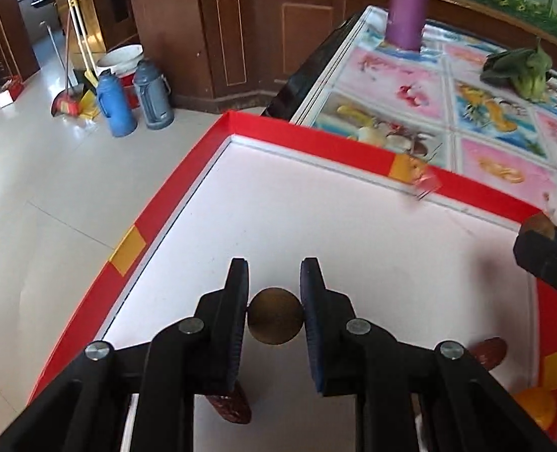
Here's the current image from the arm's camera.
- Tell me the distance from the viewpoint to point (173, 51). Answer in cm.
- 128.4 centimeters
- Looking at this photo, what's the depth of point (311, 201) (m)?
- 0.204 meters
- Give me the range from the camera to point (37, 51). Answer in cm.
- 233.1 centimeters
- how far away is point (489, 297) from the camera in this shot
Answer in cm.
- 16.5 centimeters
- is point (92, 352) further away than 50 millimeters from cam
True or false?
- true
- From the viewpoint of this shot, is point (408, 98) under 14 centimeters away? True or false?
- false
